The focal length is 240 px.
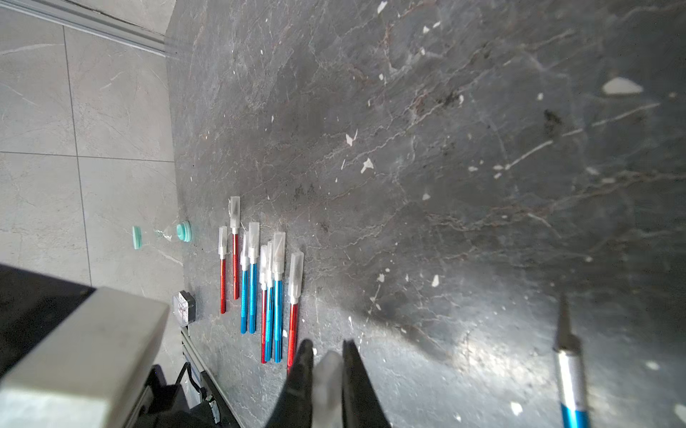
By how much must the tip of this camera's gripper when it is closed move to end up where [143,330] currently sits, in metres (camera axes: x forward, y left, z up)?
(-0.030, 0.051, 0.021)

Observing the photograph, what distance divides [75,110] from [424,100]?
0.753 m

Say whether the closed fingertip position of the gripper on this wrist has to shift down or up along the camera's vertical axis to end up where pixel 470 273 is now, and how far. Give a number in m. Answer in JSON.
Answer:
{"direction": "up", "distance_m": 0.022}

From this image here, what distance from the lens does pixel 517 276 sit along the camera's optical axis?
0.110 m

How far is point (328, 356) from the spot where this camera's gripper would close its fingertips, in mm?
5

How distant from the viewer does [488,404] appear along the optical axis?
123 millimetres

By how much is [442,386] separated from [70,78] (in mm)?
832

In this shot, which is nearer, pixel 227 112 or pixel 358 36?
pixel 358 36

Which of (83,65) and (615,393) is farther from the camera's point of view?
(83,65)

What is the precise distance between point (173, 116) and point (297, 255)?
53.1 cm

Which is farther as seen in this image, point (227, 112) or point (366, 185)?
point (227, 112)

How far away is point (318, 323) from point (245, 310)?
148mm

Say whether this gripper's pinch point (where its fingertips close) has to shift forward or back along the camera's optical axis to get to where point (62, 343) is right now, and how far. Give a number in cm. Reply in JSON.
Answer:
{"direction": "back", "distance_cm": 4.2}

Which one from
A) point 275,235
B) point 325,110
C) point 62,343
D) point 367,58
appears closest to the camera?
point 62,343

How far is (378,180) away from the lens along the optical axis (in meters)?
0.161

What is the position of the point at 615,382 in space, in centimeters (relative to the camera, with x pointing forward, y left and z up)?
(9.1, -10.8, -5.9)

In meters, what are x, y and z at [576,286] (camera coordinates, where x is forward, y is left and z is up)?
(0.096, -0.099, -0.027)

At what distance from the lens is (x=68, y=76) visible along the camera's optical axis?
1.720 feet

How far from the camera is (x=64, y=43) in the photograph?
51.8 centimetres

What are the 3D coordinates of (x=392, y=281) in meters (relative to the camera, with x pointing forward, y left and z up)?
(0.159, -0.041, -0.042)

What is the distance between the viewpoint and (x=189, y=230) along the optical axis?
0.527m

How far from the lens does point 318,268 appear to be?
0.702 ft

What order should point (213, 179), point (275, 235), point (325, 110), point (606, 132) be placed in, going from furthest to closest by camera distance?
point (213, 179), point (275, 235), point (325, 110), point (606, 132)

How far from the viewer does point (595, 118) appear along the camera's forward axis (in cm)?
8.9

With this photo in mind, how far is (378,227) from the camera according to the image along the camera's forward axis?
0.164 metres

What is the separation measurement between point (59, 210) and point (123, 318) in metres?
0.703

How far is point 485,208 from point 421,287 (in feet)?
0.182
